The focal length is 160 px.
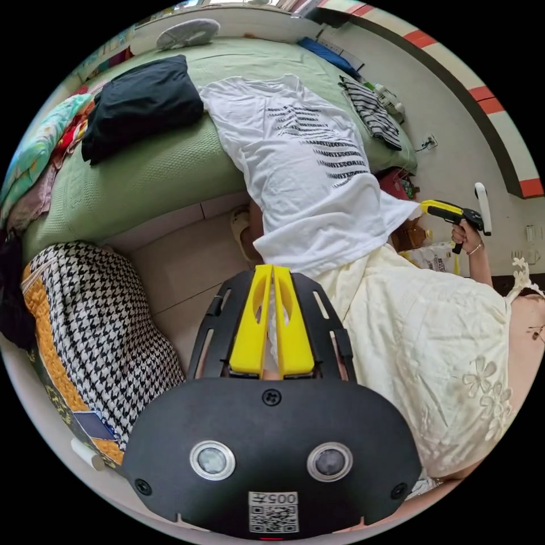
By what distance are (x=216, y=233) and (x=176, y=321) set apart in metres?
0.53

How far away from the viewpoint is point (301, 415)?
4.2 cm

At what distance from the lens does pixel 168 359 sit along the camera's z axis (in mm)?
568

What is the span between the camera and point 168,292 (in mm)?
728

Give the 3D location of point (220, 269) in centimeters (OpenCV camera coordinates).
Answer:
(-29.5, -3.8, 82.8)

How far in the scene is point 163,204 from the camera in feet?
1.19

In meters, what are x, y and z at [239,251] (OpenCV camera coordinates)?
(-0.197, -0.138, 0.868)

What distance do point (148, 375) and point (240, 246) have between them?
2.389 feet

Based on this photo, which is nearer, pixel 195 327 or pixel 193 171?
pixel 193 171

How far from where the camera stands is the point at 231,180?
419 millimetres

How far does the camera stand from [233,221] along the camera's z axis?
809mm

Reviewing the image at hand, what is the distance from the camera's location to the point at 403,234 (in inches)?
49.18

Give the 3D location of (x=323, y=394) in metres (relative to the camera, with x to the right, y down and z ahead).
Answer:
(0.018, 0.043, 0.047)

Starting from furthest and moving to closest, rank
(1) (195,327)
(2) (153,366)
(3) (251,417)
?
(1) (195,327) → (2) (153,366) → (3) (251,417)

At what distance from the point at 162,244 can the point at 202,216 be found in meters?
0.27

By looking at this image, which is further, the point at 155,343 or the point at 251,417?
the point at 155,343

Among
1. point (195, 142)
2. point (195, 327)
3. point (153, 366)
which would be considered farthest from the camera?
point (195, 327)

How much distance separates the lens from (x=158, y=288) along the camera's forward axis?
710 millimetres

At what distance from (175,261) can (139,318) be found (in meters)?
0.35

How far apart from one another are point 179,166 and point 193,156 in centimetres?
4.5

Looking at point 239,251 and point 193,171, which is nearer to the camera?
point 193,171

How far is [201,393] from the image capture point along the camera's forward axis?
0.05 meters

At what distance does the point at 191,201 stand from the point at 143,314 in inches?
21.71
